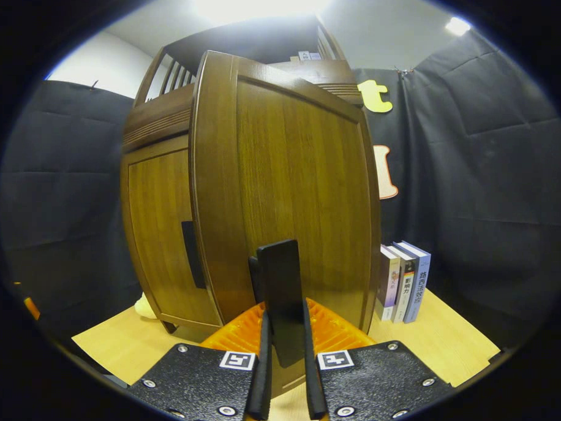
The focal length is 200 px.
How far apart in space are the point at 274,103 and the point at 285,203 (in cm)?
9.6

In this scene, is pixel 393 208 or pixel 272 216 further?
pixel 393 208

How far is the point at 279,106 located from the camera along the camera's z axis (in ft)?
0.476

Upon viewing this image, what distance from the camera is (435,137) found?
690mm

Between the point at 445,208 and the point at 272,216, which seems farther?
the point at 445,208

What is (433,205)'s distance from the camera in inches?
28.92

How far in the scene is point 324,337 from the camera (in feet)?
0.261

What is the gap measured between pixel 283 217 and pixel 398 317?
0.463 meters

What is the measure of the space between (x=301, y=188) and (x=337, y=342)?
5.08 inches

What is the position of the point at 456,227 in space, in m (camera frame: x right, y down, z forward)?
(0.775, 0.085, 0.606)

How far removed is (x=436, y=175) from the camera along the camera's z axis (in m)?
0.711

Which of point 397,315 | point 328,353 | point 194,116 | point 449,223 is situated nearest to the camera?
point 328,353

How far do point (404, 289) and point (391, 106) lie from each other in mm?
1032

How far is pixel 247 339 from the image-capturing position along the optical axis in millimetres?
83

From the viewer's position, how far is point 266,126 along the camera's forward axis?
14.0 cm

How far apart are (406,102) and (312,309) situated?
3.948 feet

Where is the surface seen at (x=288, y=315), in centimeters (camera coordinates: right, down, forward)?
(0.4, 7.8, 11.2)

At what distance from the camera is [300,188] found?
0.160m

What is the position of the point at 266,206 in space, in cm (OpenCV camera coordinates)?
(-1.0, -0.3, 14.0)

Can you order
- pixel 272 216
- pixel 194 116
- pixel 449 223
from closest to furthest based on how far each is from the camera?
pixel 194 116
pixel 272 216
pixel 449 223

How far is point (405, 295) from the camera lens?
13.60 inches

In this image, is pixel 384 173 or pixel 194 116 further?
pixel 384 173

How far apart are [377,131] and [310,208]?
0.962 m
